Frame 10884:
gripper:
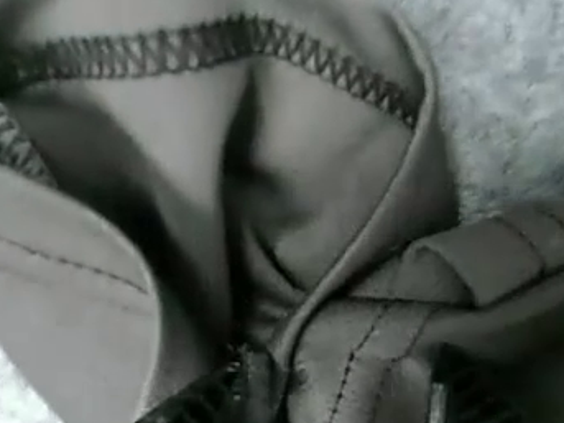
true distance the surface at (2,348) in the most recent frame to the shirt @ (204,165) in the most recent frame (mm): 59
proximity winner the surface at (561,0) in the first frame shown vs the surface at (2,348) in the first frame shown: surface at (561,0) in the first frame shown
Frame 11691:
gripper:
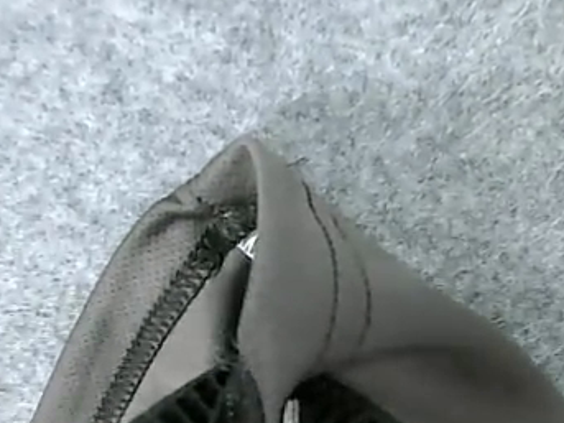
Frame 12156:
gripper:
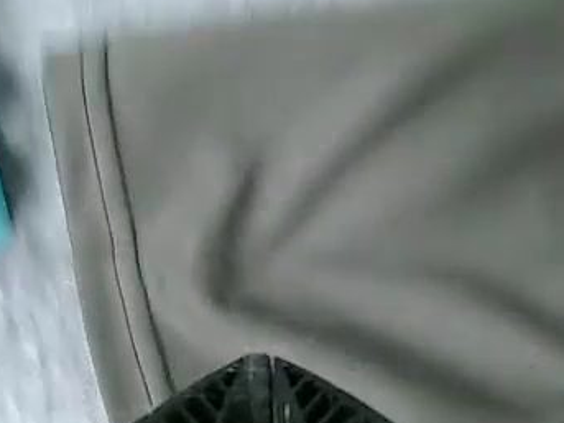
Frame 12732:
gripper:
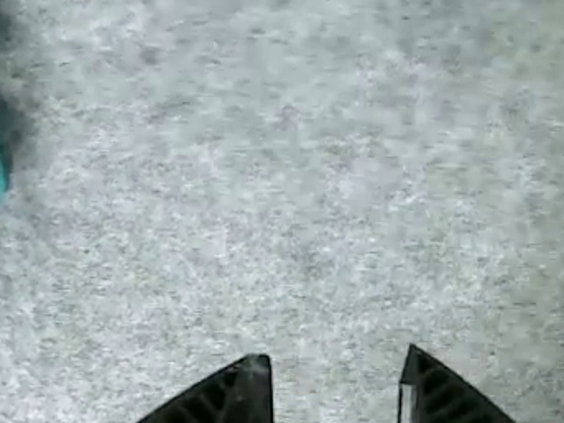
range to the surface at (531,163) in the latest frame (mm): 204
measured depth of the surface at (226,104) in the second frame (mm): 150
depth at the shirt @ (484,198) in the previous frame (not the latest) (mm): 216
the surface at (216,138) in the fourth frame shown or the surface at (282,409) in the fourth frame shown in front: surface at (216,138) in the fourth frame shown
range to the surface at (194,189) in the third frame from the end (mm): 150
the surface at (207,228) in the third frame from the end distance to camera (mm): 146
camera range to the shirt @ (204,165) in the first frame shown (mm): 116
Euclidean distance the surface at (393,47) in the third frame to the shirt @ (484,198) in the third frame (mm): 51
